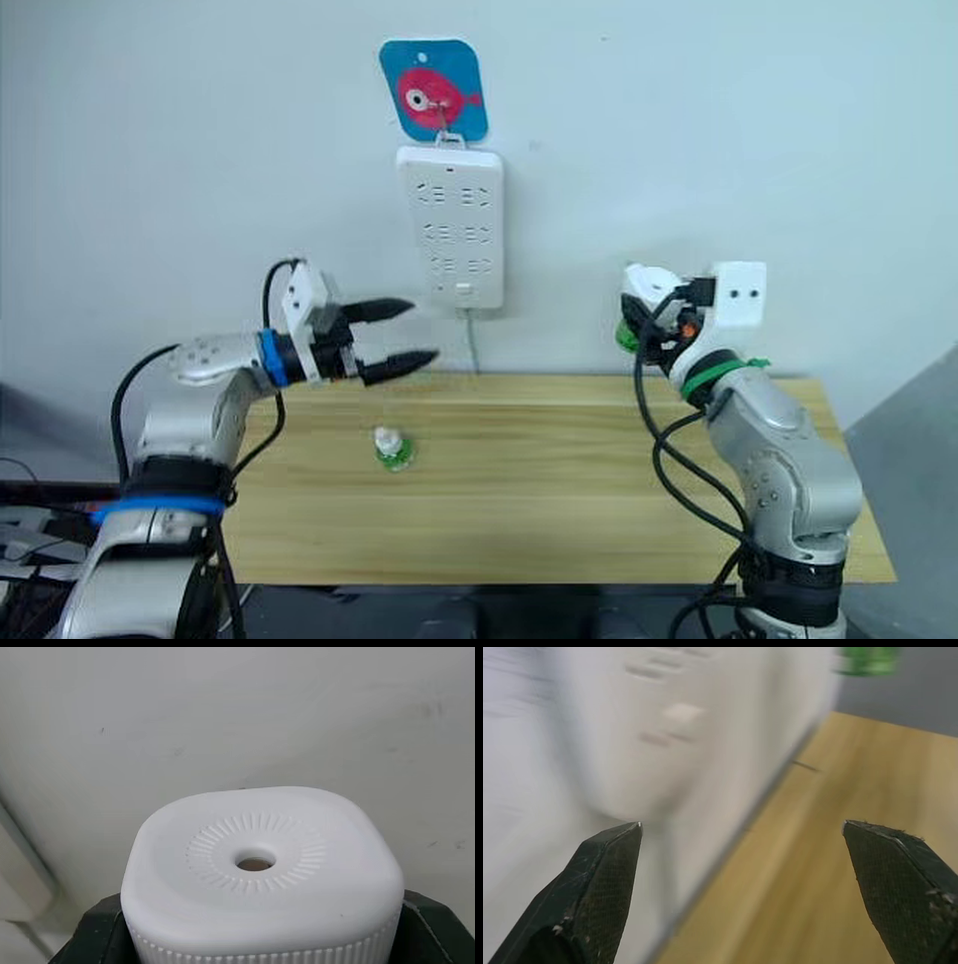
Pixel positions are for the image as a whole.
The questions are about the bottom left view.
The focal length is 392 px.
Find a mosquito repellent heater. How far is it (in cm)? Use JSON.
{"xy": [262, 918], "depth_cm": 6.6}
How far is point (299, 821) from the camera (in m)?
0.09
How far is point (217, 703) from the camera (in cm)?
14.6
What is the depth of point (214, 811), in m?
0.10
